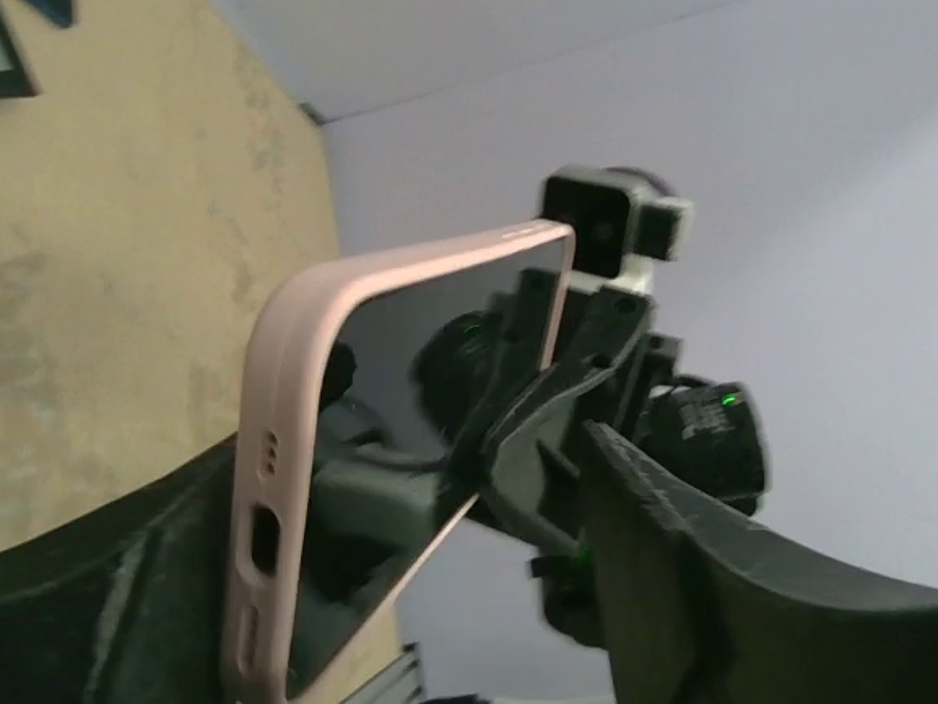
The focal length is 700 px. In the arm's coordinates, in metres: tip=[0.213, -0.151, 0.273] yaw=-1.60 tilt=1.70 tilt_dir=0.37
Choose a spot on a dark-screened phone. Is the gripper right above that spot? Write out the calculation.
Dark-screened phone: pixel (434, 395)
Where the gripper would land: (429, 434)
Offset right in the image ≈ -0.006 m
Offset up in the image ≈ 0.004 m
Image right, in the arm's axes = (cos(yaw), sin(yaw)) = (cos(-1.60), sin(-1.60)) = (-0.029, -1.000)
Image up, in the arm's axes = (-sin(yaw), cos(yaw)) = (1.000, -0.029)
Move = offset right × image right + offset up × image up = -0.006 × (-0.029, -1.000) + 0.004 × (1.000, -0.029) = (0.004, 0.006) m
Goal = tip + move = (0.213, -0.151) + (0.004, 0.006) = (0.217, -0.145) m
Distance to move = √(0.004² + 0.006²) = 0.007 m
Lined up (within 0.02 m)? 0.007 < 0.02, so yes
